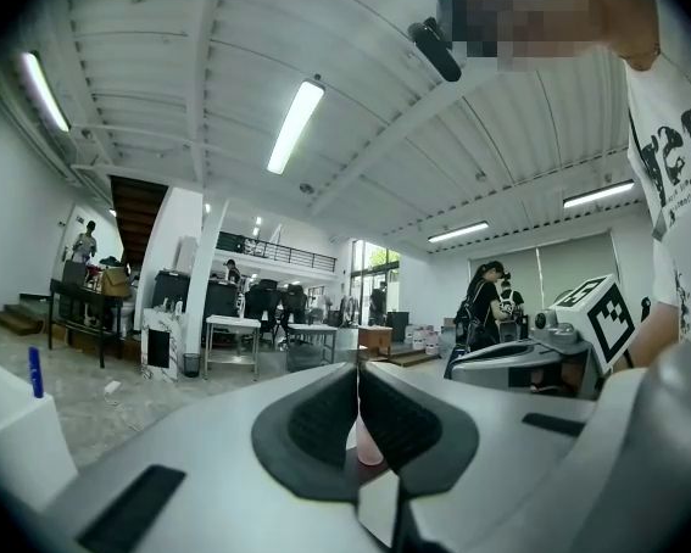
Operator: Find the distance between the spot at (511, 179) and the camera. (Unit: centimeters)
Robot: approximately 193.8 cm
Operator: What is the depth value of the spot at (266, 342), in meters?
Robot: approximately 3.476 m
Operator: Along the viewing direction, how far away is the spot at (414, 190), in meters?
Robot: approximately 2.715 m
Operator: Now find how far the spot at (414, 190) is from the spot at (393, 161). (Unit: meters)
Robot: approximately 0.745 m
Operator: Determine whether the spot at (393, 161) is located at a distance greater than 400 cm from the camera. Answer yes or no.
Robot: no
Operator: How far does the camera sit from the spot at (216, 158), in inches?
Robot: approximately 87.6 in
